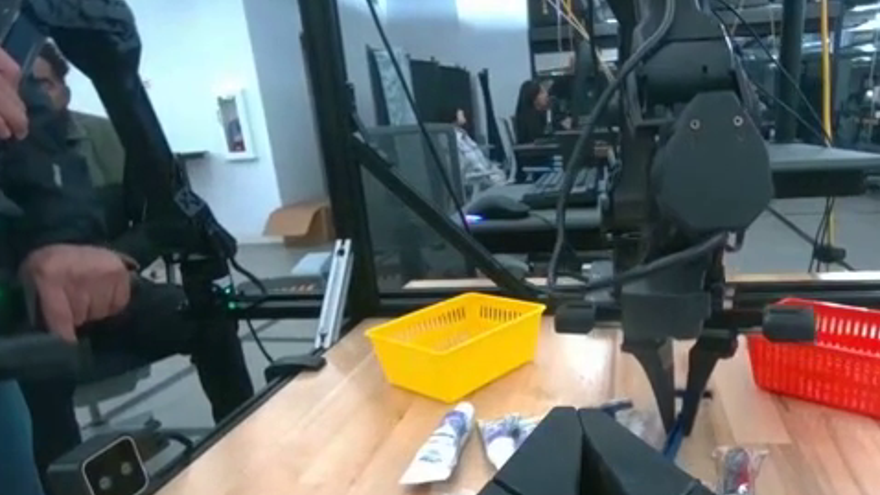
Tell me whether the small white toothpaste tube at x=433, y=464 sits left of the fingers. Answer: yes
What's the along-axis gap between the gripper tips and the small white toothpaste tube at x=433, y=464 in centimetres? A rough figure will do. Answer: Roughly 27 centimeters.
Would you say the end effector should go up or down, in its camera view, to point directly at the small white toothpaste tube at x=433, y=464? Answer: Down, toward the small white toothpaste tube at x=433, y=464.
